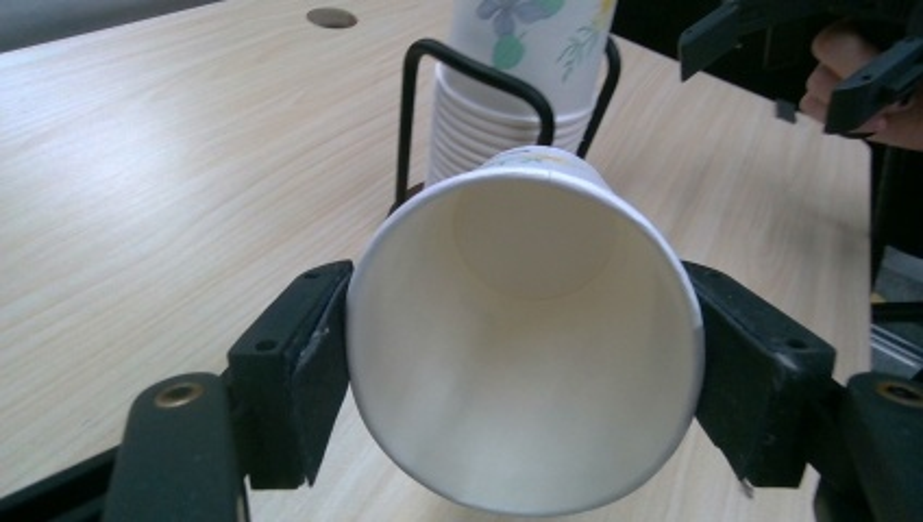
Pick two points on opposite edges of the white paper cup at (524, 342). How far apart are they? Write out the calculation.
Physical size ≈ 6.1 cm
Opposite edges: (362, 416), (683, 270)
Size in pixels = sqrt((683 - 362)^2 + (416 - 270)^2) = 353 px
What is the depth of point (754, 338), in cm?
6.7
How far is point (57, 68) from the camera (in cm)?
34.1
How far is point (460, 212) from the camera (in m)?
0.151
